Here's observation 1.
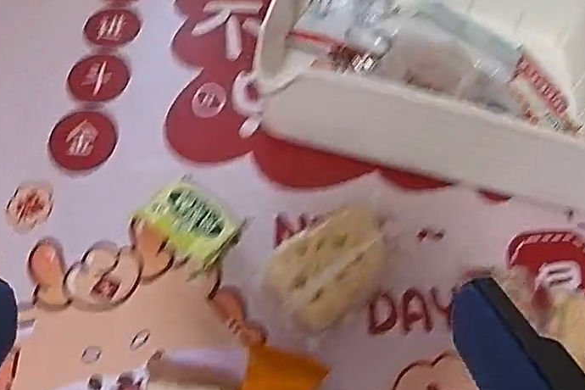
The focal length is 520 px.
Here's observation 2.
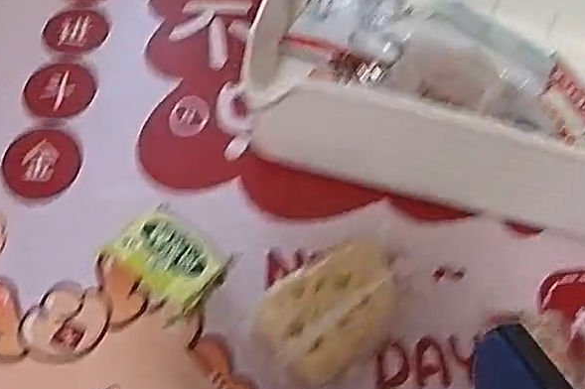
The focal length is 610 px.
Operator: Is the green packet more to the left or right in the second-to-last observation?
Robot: left
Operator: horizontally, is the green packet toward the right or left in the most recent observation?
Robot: left
